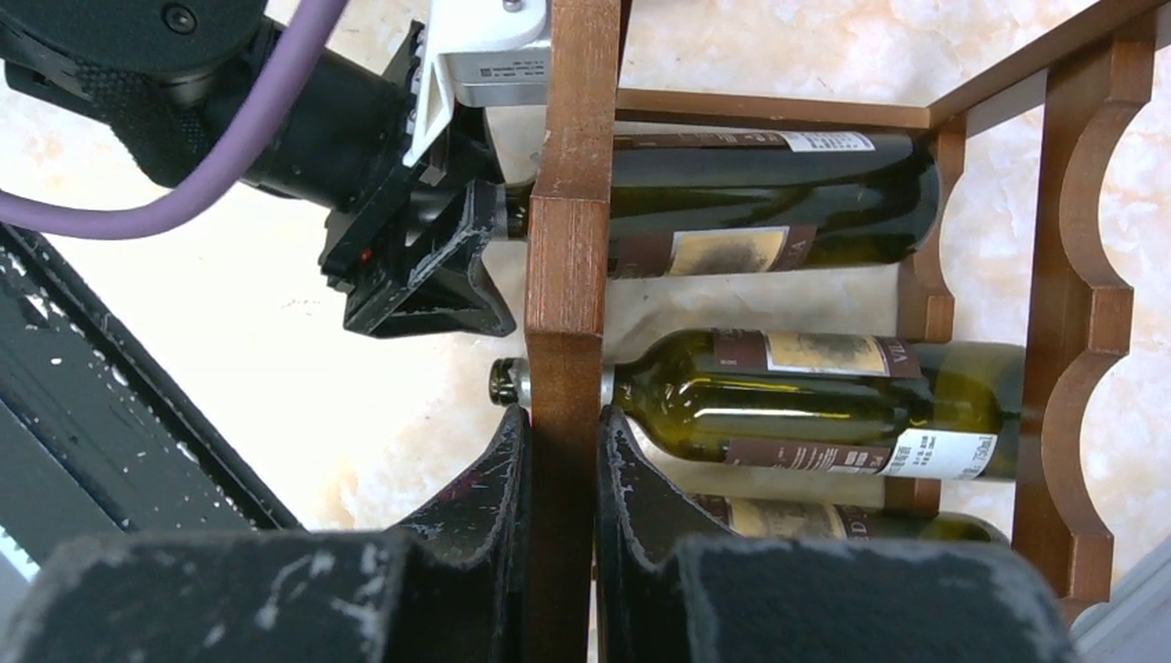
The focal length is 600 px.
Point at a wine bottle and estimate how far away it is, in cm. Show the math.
Pixel: (778, 399)
Opposite edges: (806, 469), (815, 334)
Span in the image = sqrt((815 - 806)^2 + (469 - 334)^2) = 135 px
Real span ≈ 6.9 cm
Distance from the camera = focal length * real span / span in the image = 600 * 6.9 / 135 = 30.7 cm
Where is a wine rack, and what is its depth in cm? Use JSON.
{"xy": [1083, 69], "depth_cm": 22.3}
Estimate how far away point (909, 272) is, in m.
0.361
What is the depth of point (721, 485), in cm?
34.4
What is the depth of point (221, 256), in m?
0.370
